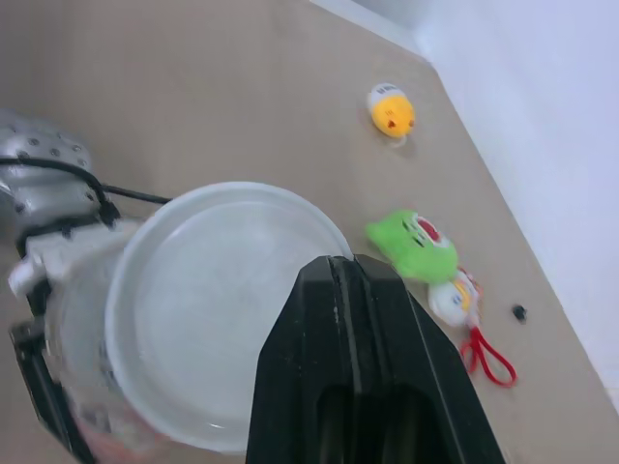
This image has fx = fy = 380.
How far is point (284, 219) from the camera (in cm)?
11.3
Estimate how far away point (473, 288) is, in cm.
43.6
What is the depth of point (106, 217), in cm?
25.4
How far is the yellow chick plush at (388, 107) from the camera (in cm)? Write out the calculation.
True size ≈ 8.7 cm
Edges: (374, 88), (407, 133)
Size in pixels = √((407 - 374)² + (133 - 88)²) = 56 px
Distance from the camera = focal length × true size / size in pixels = 380 × 8.7 / 56 = 59.0 cm
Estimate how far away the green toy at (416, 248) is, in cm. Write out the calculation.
True size ≈ 9.6 cm
Edges: (386, 218), (448, 281)
Size in pixels = √((448 - 386)² + (281 - 218)²) = 88 px
Distance from the camera = focal length × true size / size in pixels = 380 × 9.6 / 88 = 41.5 cm
